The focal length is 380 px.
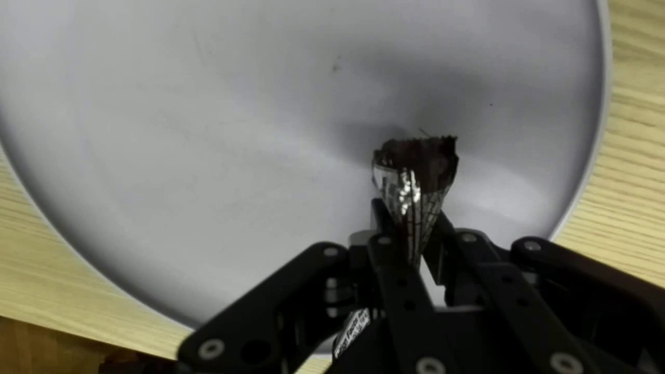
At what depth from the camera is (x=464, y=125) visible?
164mm

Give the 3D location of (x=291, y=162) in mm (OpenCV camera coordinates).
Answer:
(-21, -10, 182)

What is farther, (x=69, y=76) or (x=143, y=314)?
(x=143, y=314)

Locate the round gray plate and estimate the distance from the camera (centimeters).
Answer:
[208, 156], 18.6 centimeters

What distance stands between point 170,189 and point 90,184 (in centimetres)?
4.2

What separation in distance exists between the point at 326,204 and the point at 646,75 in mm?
144

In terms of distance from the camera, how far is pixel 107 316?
25.8cm

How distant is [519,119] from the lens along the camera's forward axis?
0.524 feet

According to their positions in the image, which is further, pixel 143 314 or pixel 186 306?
pixel 143 314

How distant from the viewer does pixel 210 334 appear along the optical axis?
3.39 inches

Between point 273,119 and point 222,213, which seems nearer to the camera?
point 273,119

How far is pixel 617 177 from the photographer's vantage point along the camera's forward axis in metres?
0.171

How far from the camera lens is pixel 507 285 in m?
0.093

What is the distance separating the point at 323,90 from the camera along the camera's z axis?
0.164 m

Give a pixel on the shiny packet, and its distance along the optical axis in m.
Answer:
(415,182), 0.135 m

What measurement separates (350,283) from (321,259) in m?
0.014

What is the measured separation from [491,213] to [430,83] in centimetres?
7.1

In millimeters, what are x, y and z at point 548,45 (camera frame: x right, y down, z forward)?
(80, -52, 143)

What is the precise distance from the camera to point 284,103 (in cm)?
16.9
